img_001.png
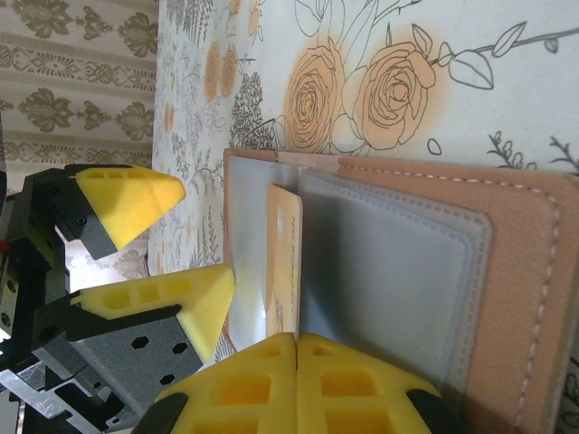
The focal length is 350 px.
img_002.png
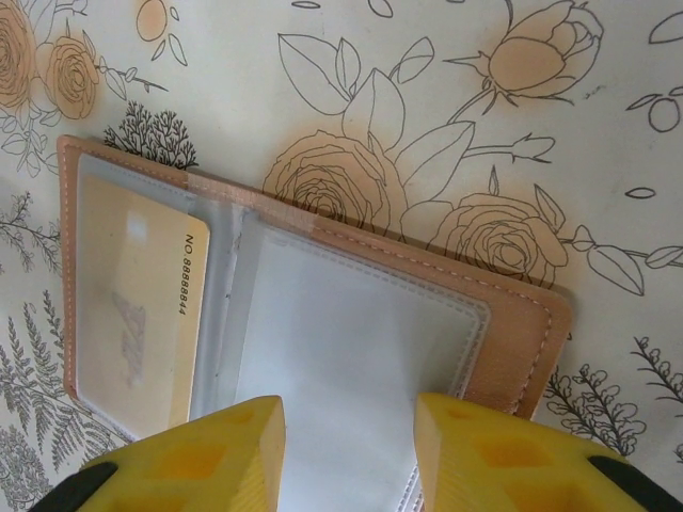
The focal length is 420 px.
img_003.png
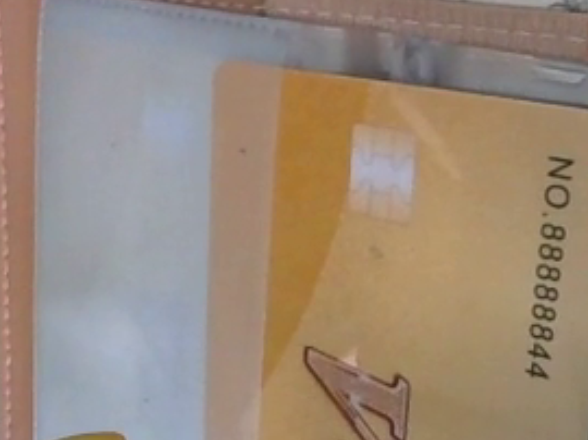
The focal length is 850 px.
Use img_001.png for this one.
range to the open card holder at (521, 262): 0.055 m
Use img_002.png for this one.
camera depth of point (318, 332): 0.105 m
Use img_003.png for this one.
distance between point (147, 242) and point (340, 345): 0.038 m
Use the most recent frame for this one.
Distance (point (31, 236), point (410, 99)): 0.082 m
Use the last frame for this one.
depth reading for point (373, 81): 0.101 m
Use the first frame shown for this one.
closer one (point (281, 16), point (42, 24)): Point (281, 16)
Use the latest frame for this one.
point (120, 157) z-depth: 0.133 m
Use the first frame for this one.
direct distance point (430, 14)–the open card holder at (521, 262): 0.056 m
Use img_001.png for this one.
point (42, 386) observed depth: 0.135 m
